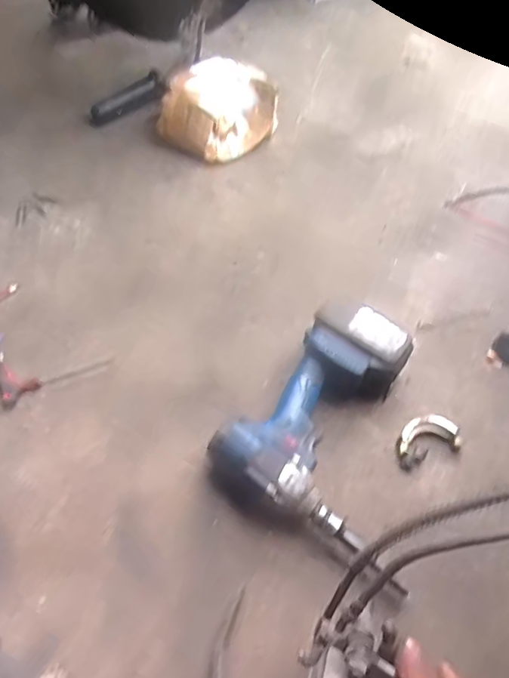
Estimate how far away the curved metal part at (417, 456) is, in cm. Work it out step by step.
Edge pixels: (395, 452), (459, 428)
Real size across the view ≈ 7.6 cm
Apparent size = √((459 - 395)² + (452 - 428)²) = 68 px
Focal length ≈ 540 px
Depth = focal length · real size / apparent size = 540 · 7.6 / 68 = 60.4 cm
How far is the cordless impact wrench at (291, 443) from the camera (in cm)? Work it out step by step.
Edge pixels: (373, 309), (275, 514)
Real size across the view ≈ 24.4 cm
Apparent size = √((373 - 275)² + (514 - 309)²) = 227 px
Depth = focal length · real size / apparent size = 540 · 24.4 / 227 = 58.0 cm
